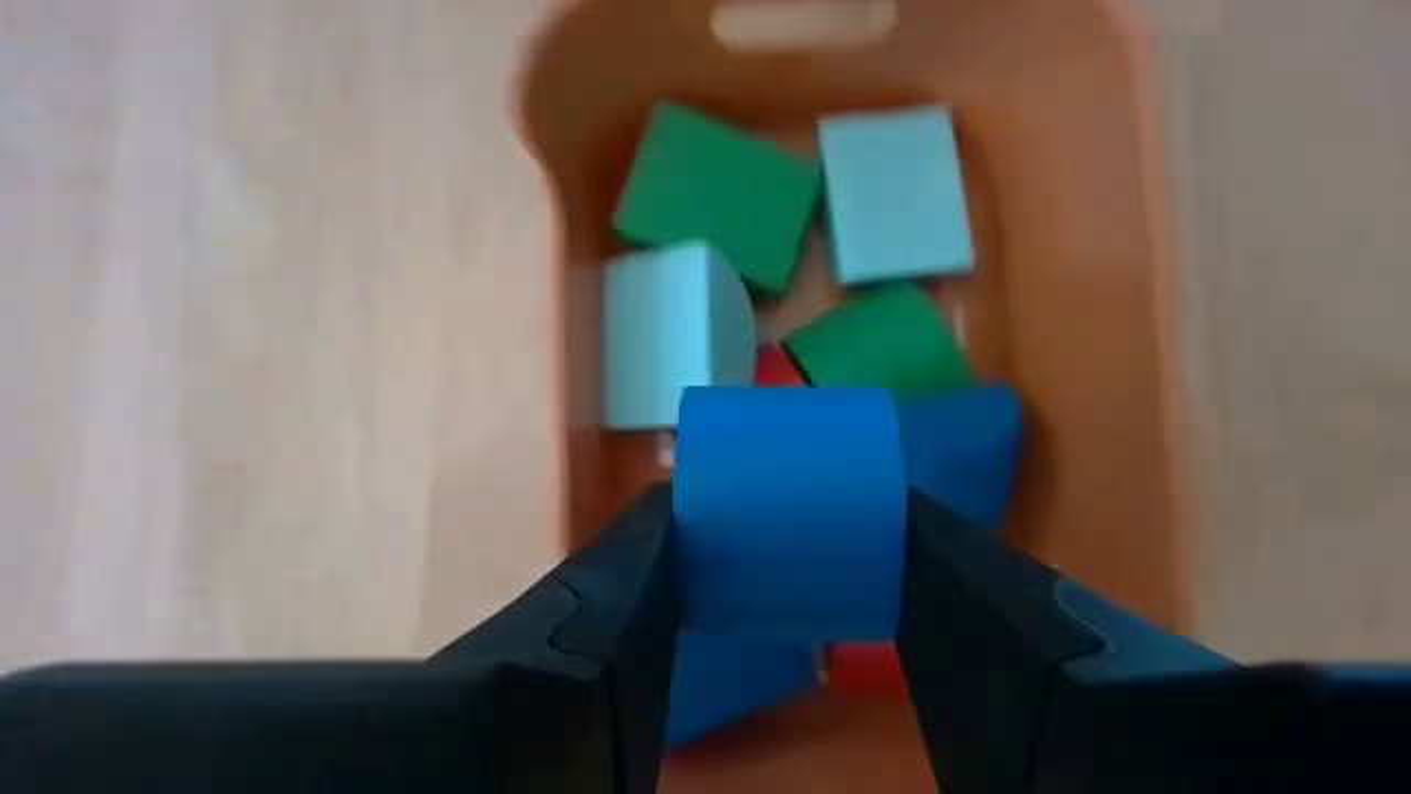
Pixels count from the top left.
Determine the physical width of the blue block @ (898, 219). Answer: 2.9 centimeters
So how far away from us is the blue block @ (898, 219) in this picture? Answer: 15.1 centimeters
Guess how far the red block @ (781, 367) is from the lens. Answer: 15.4 centimeters
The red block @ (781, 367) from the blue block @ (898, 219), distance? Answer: 4.0 centimeters
